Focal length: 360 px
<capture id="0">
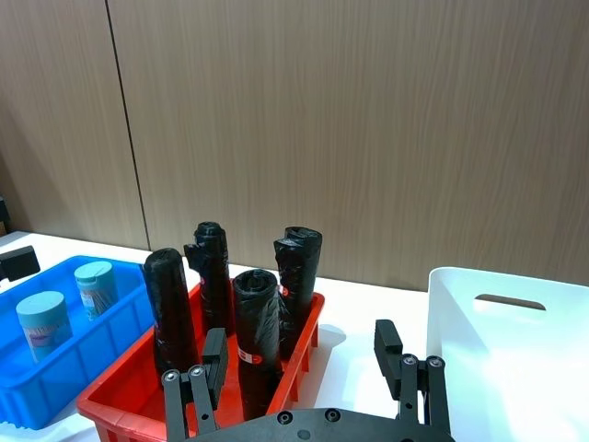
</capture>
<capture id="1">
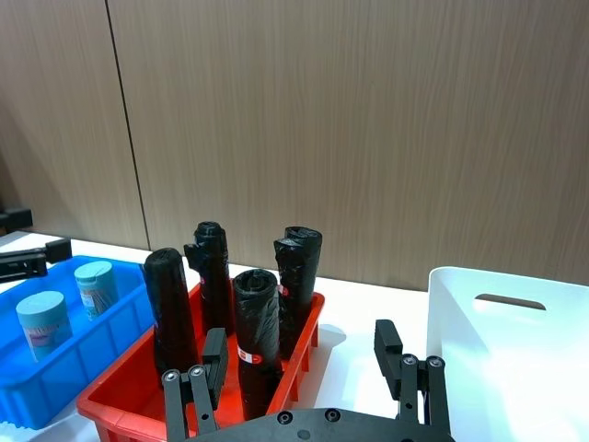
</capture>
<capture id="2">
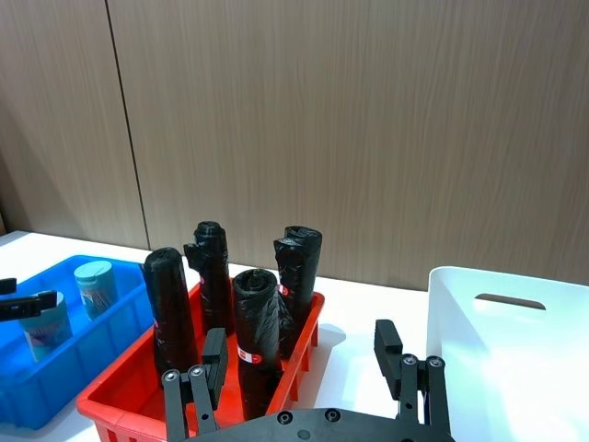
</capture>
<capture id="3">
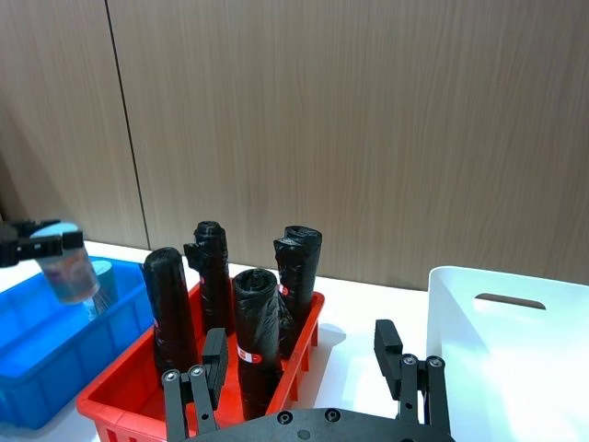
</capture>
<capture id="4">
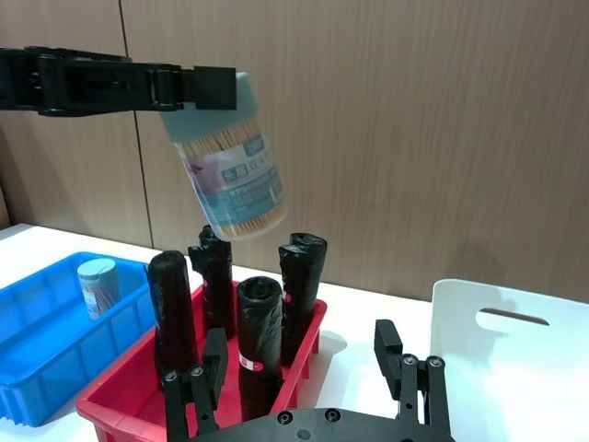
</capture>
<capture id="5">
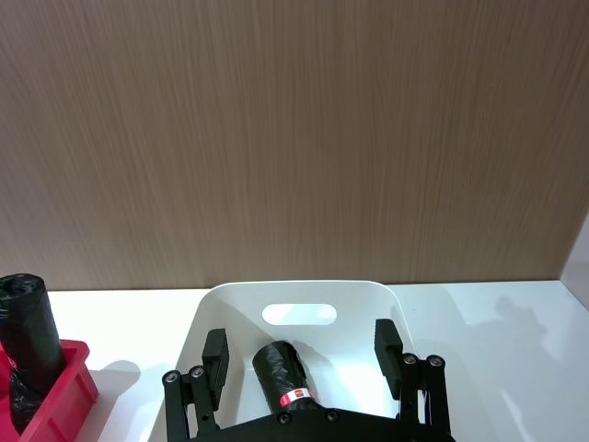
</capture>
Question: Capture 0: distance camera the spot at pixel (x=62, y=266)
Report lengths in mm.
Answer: 557

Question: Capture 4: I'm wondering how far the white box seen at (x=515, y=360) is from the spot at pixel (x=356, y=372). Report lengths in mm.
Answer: 201

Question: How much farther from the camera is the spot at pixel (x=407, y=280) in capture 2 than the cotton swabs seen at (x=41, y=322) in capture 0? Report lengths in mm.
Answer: 200

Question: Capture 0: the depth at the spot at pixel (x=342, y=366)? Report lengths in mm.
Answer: 460

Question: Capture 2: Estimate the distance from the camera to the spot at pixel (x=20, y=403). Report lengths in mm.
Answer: 353

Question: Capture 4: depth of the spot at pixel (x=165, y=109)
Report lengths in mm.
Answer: 147

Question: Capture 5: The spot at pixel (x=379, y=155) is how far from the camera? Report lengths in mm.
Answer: 442

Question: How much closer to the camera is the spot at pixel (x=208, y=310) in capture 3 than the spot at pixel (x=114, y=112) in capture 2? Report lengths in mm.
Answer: 189

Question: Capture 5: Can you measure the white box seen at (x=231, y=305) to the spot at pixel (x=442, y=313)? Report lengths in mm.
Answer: 295

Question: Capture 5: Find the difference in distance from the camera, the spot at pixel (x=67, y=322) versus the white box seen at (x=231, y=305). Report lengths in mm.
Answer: 123

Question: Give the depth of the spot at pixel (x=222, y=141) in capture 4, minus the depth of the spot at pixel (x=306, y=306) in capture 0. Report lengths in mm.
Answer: -277

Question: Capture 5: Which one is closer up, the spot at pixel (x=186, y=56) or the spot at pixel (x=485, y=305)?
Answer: spot at pixel (x=186, y=56)

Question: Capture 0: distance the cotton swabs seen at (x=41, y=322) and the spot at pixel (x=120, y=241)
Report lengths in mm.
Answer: 378

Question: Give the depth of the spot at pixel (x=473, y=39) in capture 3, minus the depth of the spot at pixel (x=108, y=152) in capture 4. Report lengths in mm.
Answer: -246

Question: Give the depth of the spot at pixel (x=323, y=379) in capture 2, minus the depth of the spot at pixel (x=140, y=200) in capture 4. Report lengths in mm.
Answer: -295

